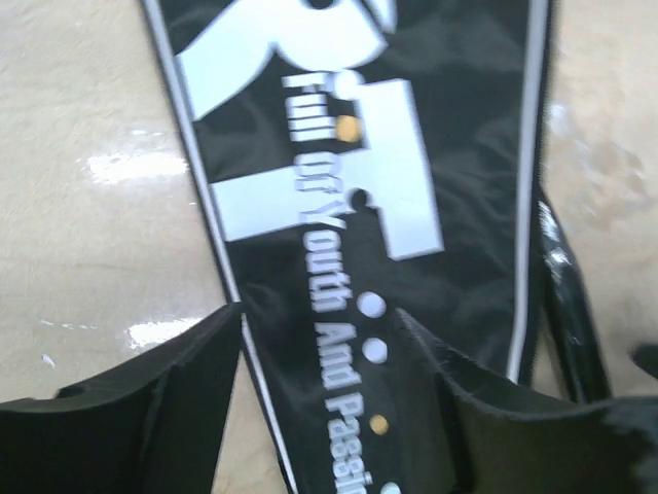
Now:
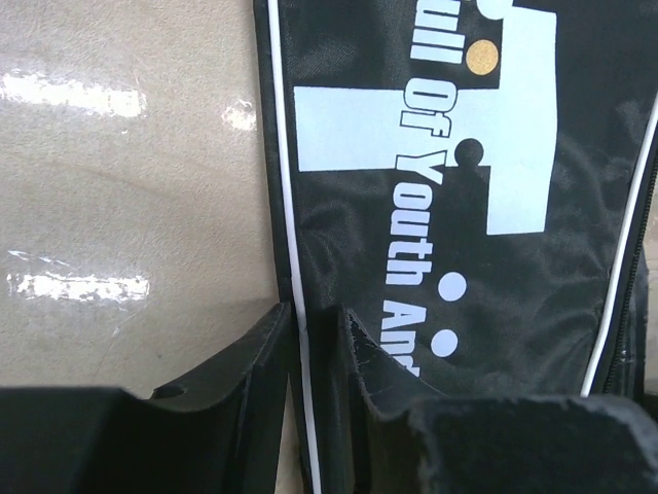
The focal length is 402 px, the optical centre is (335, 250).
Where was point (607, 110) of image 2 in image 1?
[473, 142]
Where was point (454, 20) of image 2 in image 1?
[318, 107]
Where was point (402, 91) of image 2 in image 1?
[292, 165]
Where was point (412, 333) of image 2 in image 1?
[346, 346]
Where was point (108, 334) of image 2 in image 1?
hidden
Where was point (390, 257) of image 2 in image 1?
[312, 290]
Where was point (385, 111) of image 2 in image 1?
[282, 183]
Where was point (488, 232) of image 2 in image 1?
[392, 255]
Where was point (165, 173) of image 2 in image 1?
[147, 258]
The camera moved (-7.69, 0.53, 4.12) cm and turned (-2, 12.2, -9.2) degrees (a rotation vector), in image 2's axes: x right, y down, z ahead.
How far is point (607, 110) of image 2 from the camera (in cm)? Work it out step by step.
In image 1: (473, 142)
Lens distortion: small
Corrected for the turn = (473, 142) rotated by (2, -12.2, 9.2) degrees = (399, 149)
Parallax in x = 399 − 607 = -208 px
Pixels from centre = 399 − 335 = 64 px
Depth = (focal length × move right − pixels from centre × move ahead) / parallax = (402 × (-7.69) − 64 × 4.12) / (-208) = (-3091.38 − 263.68) / (-208) = -3355.06 / (-208) = 16.1 cm
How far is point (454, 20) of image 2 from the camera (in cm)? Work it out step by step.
In image 1: (318, 107)
Lens distortion: small
Corrected for the turn = (318, 107) rotated by (2, -12.2, 9.2) degrees = (255, 79)
Parallax in x = 255 − 454 = -199 px
Pixels from centre = 255 − 335 = -80 px
Depth = (focal length × move right − pixels from centre × move ahead) / parallax = (402 × (-7.69) − (-80) × 4.12) / (-199) = (-3091.38 − (-329.6)) / (-199) = -2761.78 / (-199) = 13.9 cm
